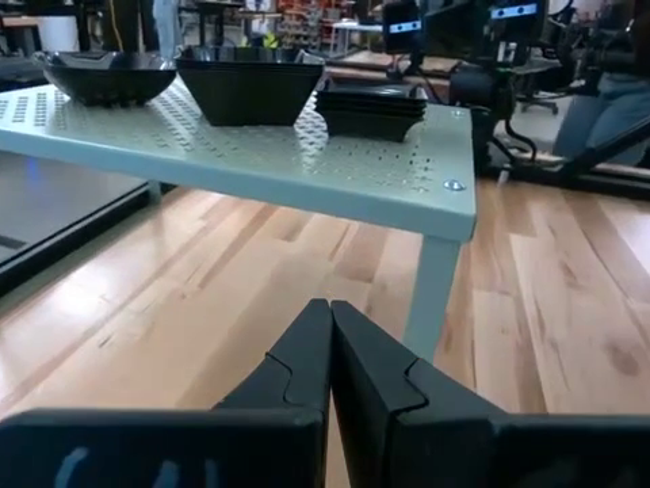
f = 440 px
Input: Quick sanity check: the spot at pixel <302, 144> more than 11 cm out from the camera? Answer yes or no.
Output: yes
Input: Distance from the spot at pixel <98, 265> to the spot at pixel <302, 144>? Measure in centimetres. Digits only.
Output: 25.7
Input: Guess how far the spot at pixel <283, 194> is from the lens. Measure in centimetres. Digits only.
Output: 19.0
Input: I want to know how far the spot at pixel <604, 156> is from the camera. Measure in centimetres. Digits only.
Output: 67.1
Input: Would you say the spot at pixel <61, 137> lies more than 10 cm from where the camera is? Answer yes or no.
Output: yes
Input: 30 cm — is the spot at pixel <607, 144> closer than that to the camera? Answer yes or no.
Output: no
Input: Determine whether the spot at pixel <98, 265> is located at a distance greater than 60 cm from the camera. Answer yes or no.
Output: no
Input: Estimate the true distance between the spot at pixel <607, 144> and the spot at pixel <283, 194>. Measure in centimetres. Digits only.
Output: 65.3
